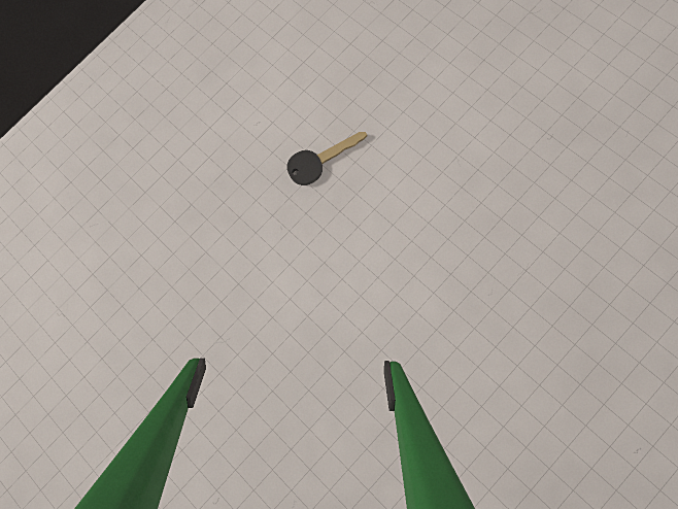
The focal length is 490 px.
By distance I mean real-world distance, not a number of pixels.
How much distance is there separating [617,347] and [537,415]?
0.056 metres

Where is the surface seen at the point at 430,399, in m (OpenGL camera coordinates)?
(0.049, -0.078, -0.267)

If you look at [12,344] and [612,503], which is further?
[12,344]

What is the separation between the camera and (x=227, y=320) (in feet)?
0.943

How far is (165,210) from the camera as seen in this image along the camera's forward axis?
1.007 ft

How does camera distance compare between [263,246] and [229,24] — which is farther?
[229,24]

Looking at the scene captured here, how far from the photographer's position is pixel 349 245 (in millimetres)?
291

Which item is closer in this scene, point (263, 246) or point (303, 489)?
point (303, 489)

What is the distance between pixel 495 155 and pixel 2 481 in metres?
0.342

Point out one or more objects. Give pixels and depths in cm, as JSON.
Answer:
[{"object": "key", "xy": [315, 162], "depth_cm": 30.1}]

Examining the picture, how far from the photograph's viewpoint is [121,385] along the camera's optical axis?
285 mm

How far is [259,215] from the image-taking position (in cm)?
30.0

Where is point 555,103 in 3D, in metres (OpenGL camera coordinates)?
(0.129, 0.090, -0.298)

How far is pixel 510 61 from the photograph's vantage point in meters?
0.307

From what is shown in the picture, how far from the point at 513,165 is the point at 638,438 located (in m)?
0.158

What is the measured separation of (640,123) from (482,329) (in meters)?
0.152

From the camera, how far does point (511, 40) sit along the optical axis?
310 millimetres

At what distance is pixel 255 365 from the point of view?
0.919 feet
